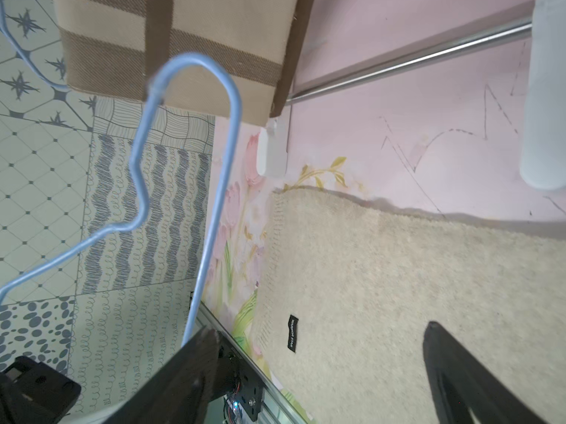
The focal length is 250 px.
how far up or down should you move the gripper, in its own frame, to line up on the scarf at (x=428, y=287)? 9.8 cm down.
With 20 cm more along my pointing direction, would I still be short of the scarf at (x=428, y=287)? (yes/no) No.
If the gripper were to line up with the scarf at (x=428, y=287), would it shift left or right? Right.
